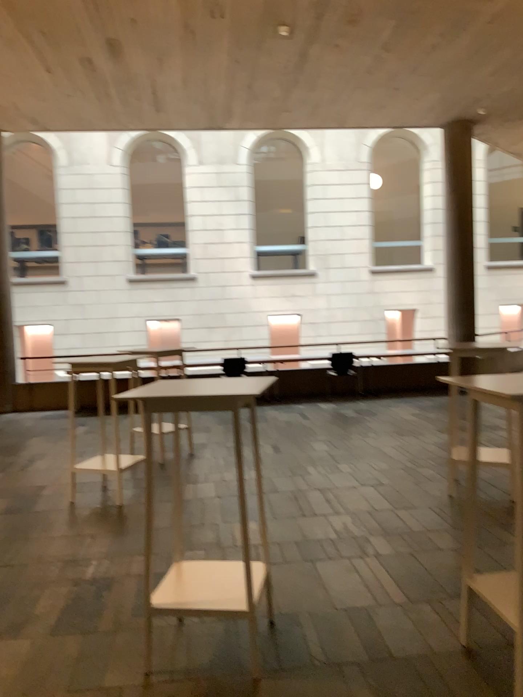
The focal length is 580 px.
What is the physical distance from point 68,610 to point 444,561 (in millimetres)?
2108

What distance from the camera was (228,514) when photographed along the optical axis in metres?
4.37

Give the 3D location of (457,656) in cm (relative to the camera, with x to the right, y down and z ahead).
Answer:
(83, 132, 247)

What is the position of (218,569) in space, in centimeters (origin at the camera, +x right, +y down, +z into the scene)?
(-21, 104, 273)

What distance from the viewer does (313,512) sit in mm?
4277

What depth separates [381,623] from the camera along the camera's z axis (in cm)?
276

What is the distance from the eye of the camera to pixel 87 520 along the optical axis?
14.0 feet

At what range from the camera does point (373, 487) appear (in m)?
4.75

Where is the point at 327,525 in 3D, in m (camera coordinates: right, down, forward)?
(0.44, 1.24, 4.02)

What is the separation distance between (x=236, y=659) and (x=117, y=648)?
562 mm

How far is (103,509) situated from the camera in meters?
4.48

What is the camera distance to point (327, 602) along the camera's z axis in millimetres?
2979

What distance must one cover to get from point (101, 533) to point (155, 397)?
6.53 ft

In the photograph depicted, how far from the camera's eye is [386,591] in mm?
3072

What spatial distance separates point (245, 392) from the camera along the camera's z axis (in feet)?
8.00
